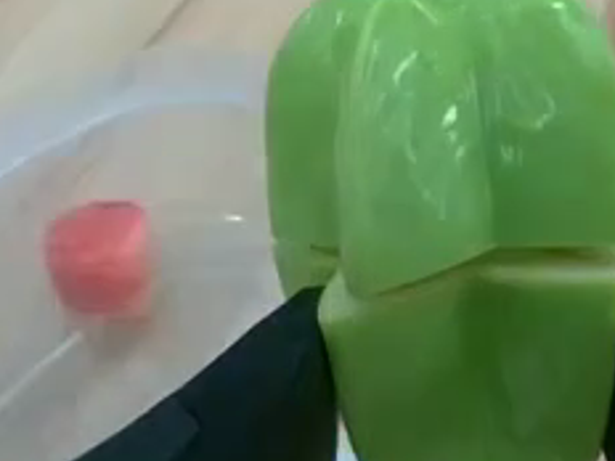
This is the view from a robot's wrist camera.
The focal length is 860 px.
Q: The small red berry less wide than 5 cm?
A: yes
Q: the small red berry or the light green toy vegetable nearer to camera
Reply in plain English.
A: From the camera's viewpoint, the closer of the small red berry and the light green toy vegetable is the light green toy vegetable.
